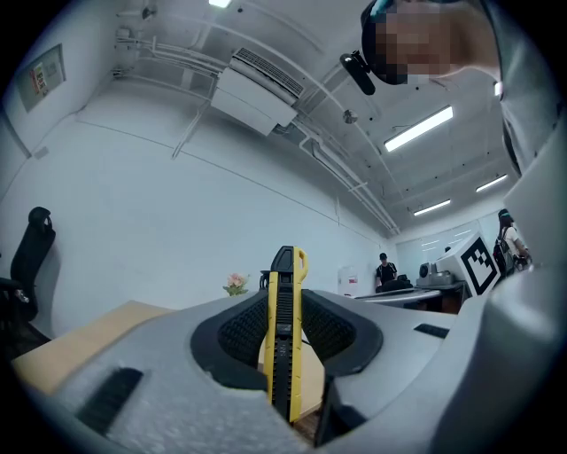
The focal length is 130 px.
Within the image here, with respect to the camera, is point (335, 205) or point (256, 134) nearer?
point (256, 134)

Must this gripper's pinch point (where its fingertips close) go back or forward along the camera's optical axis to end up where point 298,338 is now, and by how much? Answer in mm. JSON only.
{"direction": "back", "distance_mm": 26}

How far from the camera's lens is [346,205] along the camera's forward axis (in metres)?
2.957

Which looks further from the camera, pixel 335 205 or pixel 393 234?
pixel 393 234

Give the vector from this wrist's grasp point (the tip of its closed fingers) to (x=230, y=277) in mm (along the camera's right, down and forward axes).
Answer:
(-311, 254, 598)

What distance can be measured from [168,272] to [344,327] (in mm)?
1223

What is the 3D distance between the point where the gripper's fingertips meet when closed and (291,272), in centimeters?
1.1

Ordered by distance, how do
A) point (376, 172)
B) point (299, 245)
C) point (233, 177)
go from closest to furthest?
point (233, 177) < point (299, 245) < point (376, 172)

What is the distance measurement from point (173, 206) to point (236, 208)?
59.9 centimetres

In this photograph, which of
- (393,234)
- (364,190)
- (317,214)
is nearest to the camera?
(317,214)

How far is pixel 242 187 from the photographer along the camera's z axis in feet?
4.709

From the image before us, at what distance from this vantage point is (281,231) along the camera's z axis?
1579 mm

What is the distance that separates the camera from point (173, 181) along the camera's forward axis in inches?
39.03

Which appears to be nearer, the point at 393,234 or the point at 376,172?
the point at 376,172

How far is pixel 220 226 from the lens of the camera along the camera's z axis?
1167 millimetres

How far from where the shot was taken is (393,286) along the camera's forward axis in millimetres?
1398

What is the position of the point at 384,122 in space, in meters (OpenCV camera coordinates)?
(1.945, -1.956, 1.848)

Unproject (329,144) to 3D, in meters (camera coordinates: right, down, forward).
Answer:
(0.775, -1.357, 2.017)

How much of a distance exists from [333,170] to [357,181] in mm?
580

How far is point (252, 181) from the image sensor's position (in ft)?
5.056

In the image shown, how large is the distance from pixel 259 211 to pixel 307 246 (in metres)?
0.806

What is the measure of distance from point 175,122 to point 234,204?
1.266m

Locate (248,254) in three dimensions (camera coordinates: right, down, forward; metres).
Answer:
(-0.341, 0.305, 1.255)

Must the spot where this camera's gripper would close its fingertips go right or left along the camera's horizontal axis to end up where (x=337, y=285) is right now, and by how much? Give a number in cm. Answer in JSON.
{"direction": "right", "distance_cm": 85.2}

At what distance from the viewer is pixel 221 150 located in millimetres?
1397

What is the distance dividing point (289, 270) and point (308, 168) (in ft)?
8.514

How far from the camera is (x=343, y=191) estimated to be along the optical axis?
309.8cm
